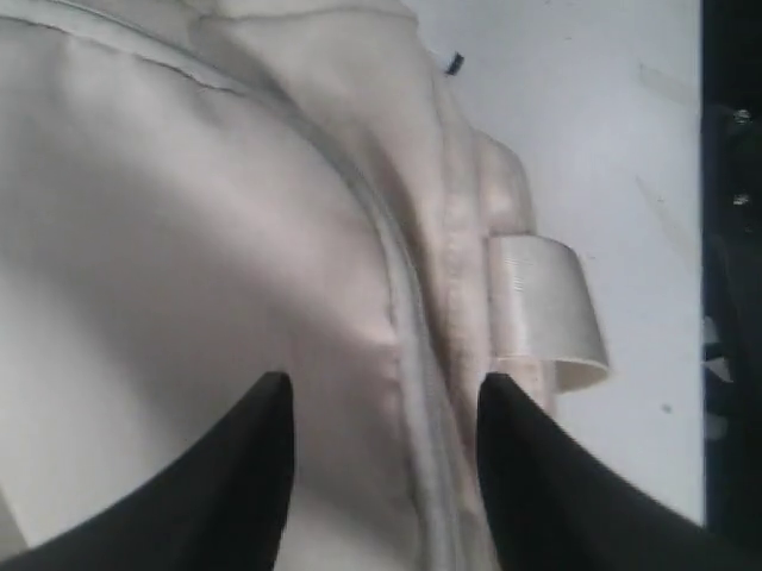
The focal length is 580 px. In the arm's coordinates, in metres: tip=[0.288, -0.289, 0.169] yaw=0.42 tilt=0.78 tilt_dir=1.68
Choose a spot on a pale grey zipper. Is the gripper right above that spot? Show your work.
Pale grey zipper: at (411, 358)
Where the gripper would land: (344, 432)
Error right in the picture ≈ 0.017 m
Error up in the picture ≈ 0.020 m
Picture right, in the arm's axes = (cos(yaw), sin(yaw)) = (cos(0.42), sin(0.42)) = (0.913, 0.408)
Picture up, in the arm's axes = (-sin(yaw), cos(yaw)) = (-0.408, 0.913)
Move = error right × picture right + error up × picture up = 0.017 × (0.913, 0.408) + 0.020 × (-0.408, 0.913) = (0.007, 0.025) m
Goal = tip + move = (0.288, -0.289) + (0.007, 0.025) = (0.295, -0.264) m
Length of the move = √(0.007² + 0.025²) = 0.026 m
Lined up (within 0.02 m)? 0.026 ≥ 0.02, so no
